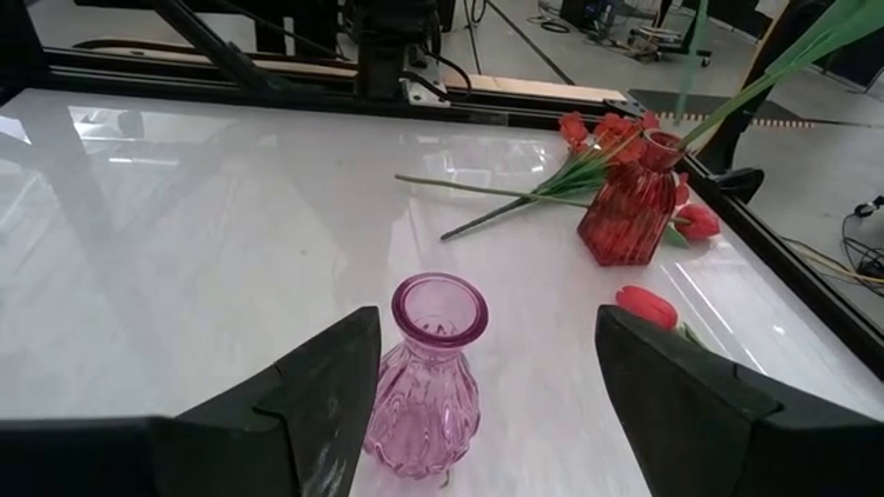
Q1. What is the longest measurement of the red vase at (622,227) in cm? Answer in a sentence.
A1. A ruler laid along the red vase at (622,227) would read about 12 cm.

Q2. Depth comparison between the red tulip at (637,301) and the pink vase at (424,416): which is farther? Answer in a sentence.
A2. Of the two, the red tulip at (637,301) and the pink vase at (424,416), the farther is the red tulip.

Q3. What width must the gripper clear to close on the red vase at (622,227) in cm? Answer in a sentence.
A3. The true width of the red vase at (622,227) is 6 cm.

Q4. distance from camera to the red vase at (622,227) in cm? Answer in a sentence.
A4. The camera sees the red vase at (622,227) at a depth of 38 cm.

